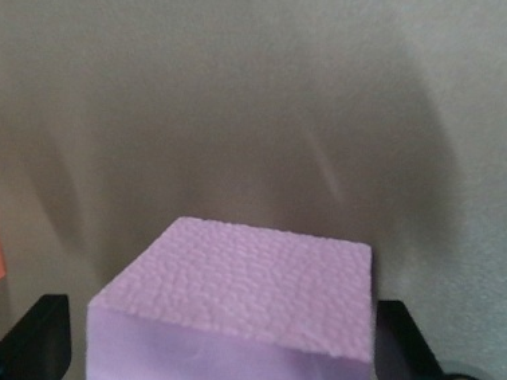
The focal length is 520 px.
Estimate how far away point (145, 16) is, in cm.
15.5
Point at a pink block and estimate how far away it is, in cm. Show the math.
Pixel: (230, 339)
Edges: (87, 331), (370, 331)
Size in pixels = 370 − 87 = 283 px
Real size ≈ 6.0 cm
Depth = focal length × real size ÷ size in pixels = 520 × 6.0 ÷ 283 = 11.0 cm
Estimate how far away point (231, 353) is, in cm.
10.4
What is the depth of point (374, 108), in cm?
14.7
